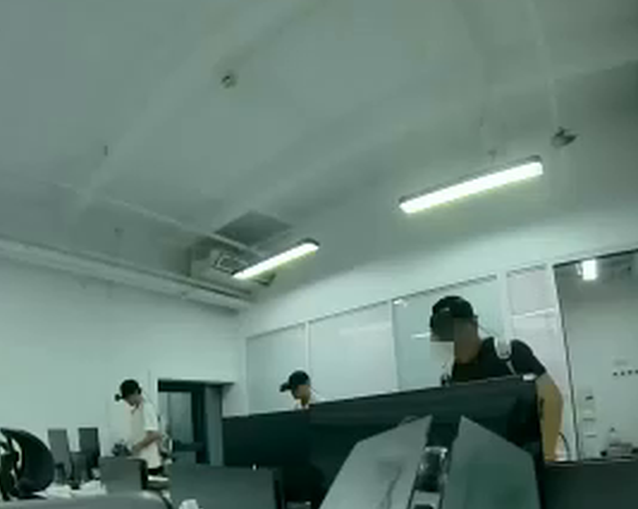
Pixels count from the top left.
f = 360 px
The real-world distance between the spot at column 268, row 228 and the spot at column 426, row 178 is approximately 1.91 m.
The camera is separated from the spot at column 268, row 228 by 4.52 m.
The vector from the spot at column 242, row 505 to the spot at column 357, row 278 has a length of 2.91 m.
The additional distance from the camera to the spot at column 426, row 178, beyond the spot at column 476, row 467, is 3.52 m.
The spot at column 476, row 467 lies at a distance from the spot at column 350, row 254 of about 3.96 m.
